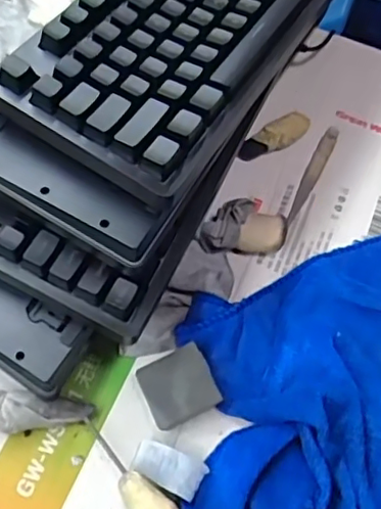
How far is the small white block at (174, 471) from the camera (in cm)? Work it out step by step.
Edge pixels: (136, 451), (201, 483)
Real size ≈ 4.4 cm
Size in pixels = sqrt((201 - 136)^2 + (483 - 451)^2) = 72 px
Focal length ≈ 600 px
Distance from the camera = focal length * real size / size in pixels = 600 * 4.4 / 72 = 36.7 cm
